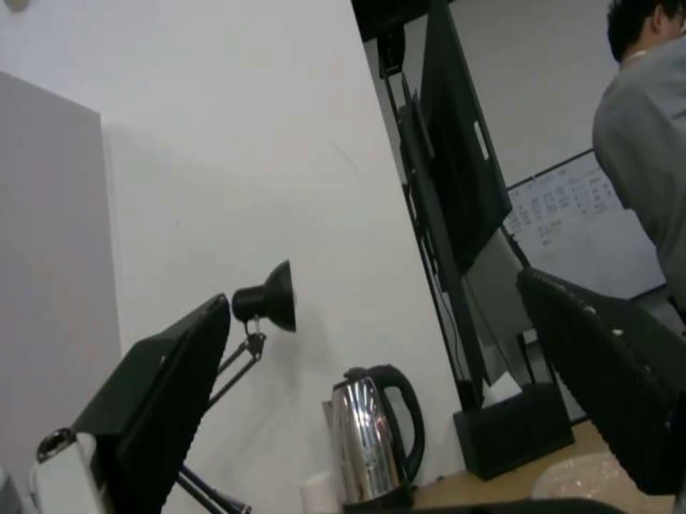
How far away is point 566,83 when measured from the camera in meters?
3.13

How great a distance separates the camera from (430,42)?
1.05 metres

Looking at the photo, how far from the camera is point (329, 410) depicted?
766mm

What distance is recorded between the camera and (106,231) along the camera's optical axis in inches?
39.80

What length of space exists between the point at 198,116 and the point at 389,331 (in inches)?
29.76

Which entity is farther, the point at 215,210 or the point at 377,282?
the point at 215,210

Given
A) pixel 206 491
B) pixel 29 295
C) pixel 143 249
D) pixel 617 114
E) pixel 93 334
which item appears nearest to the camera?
pixel 206 491

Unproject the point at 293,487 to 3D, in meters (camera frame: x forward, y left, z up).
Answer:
(0.856, 0.123, -0.422)

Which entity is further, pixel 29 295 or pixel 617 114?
pixel 617 114

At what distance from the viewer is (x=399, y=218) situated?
0.92m

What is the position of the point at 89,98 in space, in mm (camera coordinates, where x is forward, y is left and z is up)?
(1129, 838, 406)

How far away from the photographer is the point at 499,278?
5.999ft

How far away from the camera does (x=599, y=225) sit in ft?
8.65

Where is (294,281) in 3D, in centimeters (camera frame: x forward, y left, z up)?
(93.8, 13.0, -4.1)

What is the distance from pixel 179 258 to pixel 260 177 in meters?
0.29

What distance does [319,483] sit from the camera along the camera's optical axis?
2.228 ft

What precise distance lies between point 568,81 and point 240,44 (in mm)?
3229

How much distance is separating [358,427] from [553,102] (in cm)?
333.2

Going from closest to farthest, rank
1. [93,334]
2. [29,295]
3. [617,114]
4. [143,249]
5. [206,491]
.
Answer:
1. [206,491]
2. [29,295]
3. [93,334]
4. [143,249]
5. [617,114]

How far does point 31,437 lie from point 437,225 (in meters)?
1.05

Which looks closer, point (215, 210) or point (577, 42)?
point (215, 210)

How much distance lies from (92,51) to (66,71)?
10.3 centimetres

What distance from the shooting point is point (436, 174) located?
3.797ft
